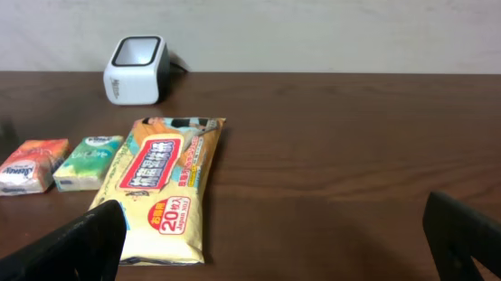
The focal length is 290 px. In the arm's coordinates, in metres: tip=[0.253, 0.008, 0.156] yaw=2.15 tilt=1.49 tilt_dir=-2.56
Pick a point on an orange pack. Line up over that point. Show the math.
Orange pack: pixel (23, 176)
Where the gripper would land: below the image
Offset right in the image ≈ -0.264 m
Offset up in the image ≈ 0.173 m
Image right, in the arm's axes = (cos(yaw), sin(yaw)) = (cos(2.15), sin(2.15)) = (-0.547, 0.837)
Image up, in the arm's axes = (-sin(yaw), cos(yaw)) = (-0.837, -0.547)
Move = offset right × image right + offset up × image up = -0.264 × (-0.547, 0.837) + 0.173 × (-0.837, -0.547) = (0.000, -0.316) m
Goal = tip + move = (0.253, 0.008) + (0.000, -0.316) = (0.253, -0.308) m
Distance to move = √(0.000² + (-0.316)²) = 0.316 m
Lined up before the move (within 0.02 m)? 0.316 ≥ 0.02, so no
